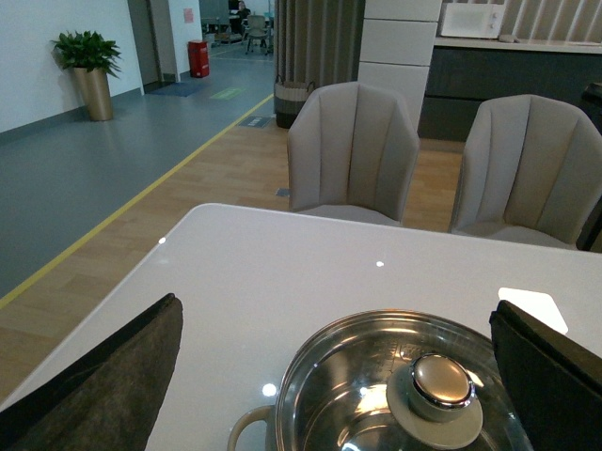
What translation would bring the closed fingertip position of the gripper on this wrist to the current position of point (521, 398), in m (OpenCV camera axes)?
(0.044, 0.018, -0.013)

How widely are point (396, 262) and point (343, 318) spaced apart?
1.190 feet

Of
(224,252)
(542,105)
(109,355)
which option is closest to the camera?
(109,355)

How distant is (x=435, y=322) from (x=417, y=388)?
0.447 feet

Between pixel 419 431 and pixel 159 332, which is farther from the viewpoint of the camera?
pixel 419 431

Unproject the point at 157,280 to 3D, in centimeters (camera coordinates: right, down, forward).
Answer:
(-25.2, 8.6, 66.4)

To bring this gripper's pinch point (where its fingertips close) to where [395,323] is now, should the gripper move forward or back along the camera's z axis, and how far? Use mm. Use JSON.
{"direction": "forward", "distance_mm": 285}

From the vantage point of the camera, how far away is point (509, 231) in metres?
1.398

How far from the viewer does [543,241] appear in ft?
4.403

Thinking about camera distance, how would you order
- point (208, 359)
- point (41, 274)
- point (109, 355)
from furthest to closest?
point (41, 274) > point (208, 359) > point (109, 355)

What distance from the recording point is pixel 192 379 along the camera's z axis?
486 mm

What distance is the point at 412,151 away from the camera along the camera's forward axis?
131.7 centimetres

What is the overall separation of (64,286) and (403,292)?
5.845 feet

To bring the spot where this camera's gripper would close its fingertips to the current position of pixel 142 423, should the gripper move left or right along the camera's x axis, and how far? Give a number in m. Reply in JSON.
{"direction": "left", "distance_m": 0.043}

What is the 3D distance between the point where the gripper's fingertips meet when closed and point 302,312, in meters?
0.510

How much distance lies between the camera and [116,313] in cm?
58.8

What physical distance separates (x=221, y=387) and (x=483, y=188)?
1.225 metres

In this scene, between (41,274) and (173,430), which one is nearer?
(173,430)

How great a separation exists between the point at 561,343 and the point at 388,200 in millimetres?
1408

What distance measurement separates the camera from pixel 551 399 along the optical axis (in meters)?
0.079

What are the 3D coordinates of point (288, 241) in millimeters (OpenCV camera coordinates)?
(-24, 19, 777)

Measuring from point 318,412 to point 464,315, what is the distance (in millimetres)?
339

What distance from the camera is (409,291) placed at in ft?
2.124

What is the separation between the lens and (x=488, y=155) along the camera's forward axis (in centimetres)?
131.9

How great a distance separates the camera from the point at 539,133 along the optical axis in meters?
1.304

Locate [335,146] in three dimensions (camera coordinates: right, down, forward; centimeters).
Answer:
(13.8, -33.3, 145.7)
